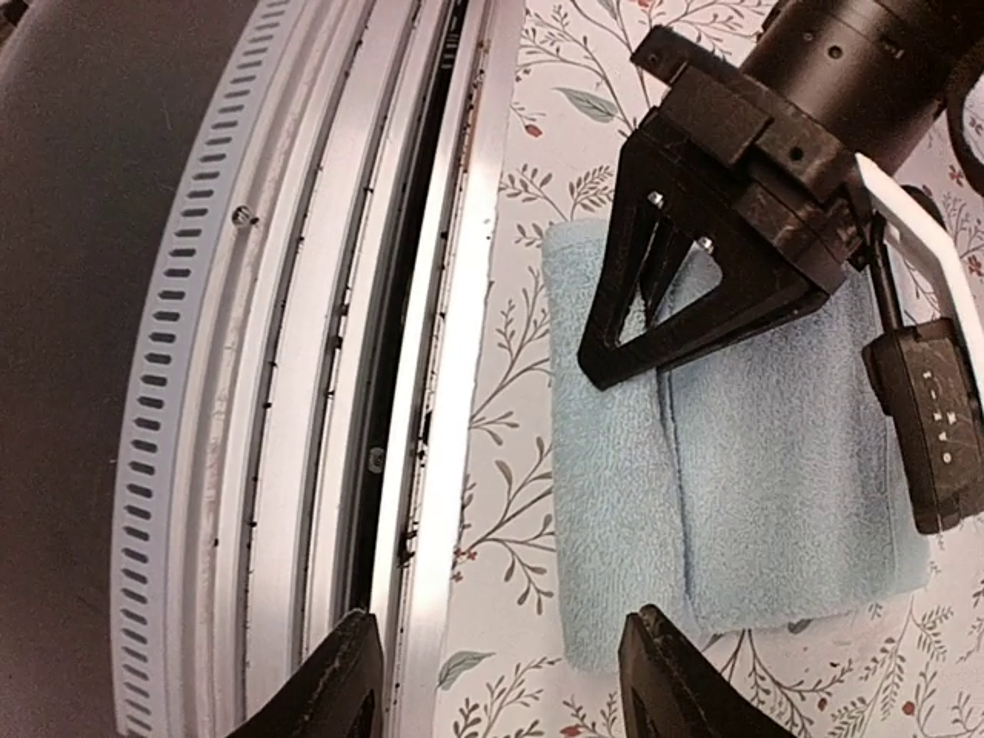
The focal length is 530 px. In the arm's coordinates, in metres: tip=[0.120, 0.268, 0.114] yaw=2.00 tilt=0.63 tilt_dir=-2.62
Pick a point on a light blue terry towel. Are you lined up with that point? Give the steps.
Light blue terry towel: at (729, 485)
Where the gripper would land if it went straight down: (519, 549)
Gap right in the picture ~ 0.080 m
Gap up in the picture ~ 0.022 m
Picture right, in the arm's axes = (cos(yaw), sin(yaw)) = (cos(2.00), sin(2.00)) = (-0.416, 0.909)
Picture up, in the arm's axes = (-sin(yaw), cos(yaw)) = (-0.909, -0.416)
Move = gap right * picture right + gap up * picture up = 0.080 * (-0.416, 0.909) + 0.022 * (-0.909, -0.416) = (-0.053, 0.064) m
New position = tip + move = (0.120, 0.268) + (-0.053, 0.064) = (0.067, 0.332) m
Distance to move = sqrt((-0.053)**2 + 0.064**2) = 0.083 m
Lined up (within 0.02 m)? 0.083 >= 0.02, so no
